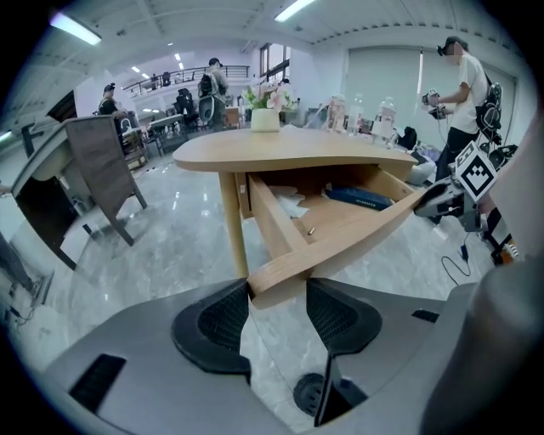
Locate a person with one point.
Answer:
(462, 84)

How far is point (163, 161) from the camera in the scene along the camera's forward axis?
1743mm

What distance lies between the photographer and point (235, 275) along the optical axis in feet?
1.564

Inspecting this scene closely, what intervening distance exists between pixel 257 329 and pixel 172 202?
3.306ft

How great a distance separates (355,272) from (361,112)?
0.763 meters

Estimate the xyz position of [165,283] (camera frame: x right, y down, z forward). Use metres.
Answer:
(-0.470, 0.286, 0.415)

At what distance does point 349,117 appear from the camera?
51.1cm

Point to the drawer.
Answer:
(357, 242)

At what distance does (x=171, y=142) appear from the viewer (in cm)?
224.0

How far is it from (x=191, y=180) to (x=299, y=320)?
136.6 centimetres

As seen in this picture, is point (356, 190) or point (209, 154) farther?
point (356, 190)

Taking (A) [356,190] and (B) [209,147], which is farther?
(A) [356,190]

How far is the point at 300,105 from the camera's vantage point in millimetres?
3189

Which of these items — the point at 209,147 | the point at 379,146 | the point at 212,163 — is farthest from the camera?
the point at 379,146

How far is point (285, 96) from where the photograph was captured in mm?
314

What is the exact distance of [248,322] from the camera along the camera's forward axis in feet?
1.155

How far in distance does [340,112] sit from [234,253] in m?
0.688

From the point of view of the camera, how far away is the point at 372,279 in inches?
17.68

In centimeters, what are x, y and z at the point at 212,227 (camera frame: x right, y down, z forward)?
(-34.9, 5.9, 66.9)
